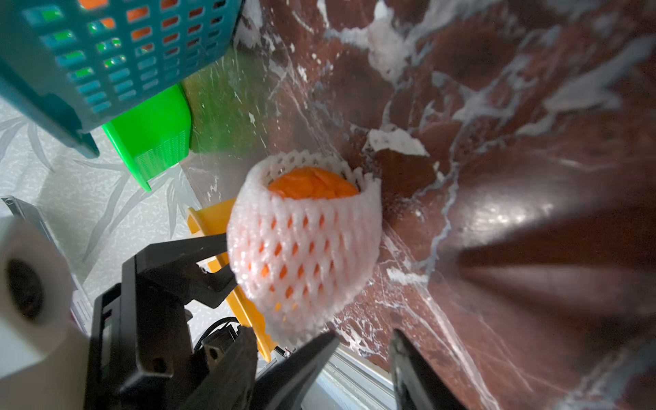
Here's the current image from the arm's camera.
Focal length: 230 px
If the hand keeps moving straight where it points, how far until the fingertips are level with the yellow tray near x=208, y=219?
1. 6.4 centimetres
2. 10.7 centimetres
2
Does the end effector need a leftward or rightward shift to align with the yellow tray?
1. left
2. right
1
Which way should you move, and how far in each direction, so you point directly at the blue basket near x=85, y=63?
1. right by 9.5 centimetres / up by 9.5 centimetres
2. right by 9.5 centimetres / down by 9.5 centimetres
3. left by 9.5 centimetres / down by 9.5 centimetres
4. left by 9.5 centimetres / up by 9.5 centimetres
4
how far do the fingers have to go forward to get to the blue basket
1. 4.3 centimetres
2. 2.5 centimetres
3. 7.4 centimetres
1
